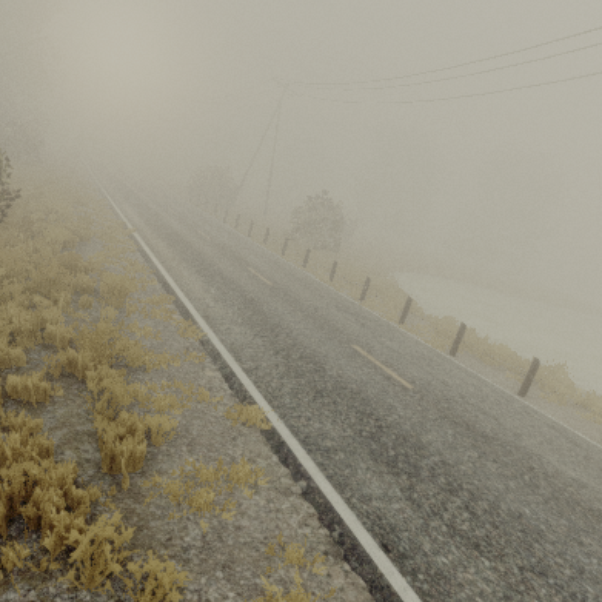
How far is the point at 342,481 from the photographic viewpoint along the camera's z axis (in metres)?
6.01

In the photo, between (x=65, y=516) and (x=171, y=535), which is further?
(x=171, y=535)

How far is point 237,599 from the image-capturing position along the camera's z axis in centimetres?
401

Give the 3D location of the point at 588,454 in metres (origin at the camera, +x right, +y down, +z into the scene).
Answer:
(5.34, 2.90, 9.38)

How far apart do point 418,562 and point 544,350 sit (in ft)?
67.2

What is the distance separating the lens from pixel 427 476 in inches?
261

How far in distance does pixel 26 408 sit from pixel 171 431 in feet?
6.07

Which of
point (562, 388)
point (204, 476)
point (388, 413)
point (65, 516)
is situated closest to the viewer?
point (65, 516)

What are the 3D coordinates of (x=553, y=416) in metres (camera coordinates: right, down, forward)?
(5.93, 2.77, 11.90)

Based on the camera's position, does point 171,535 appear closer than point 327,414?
Yes

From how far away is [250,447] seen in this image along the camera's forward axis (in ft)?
21.2

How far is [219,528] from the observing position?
15.7ft

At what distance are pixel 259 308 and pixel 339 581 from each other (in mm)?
8751

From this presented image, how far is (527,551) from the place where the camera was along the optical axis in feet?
18.3

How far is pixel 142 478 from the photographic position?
5184mm

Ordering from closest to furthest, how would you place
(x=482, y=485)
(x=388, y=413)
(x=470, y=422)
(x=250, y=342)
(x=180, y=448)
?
(x=180, y=448), (x=482, y=485), (x=388, y=413), (x=470, y=422), (x=250, y=342)

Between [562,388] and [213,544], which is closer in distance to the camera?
[213,544]

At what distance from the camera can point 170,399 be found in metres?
6.97

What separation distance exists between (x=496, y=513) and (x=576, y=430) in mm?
6384
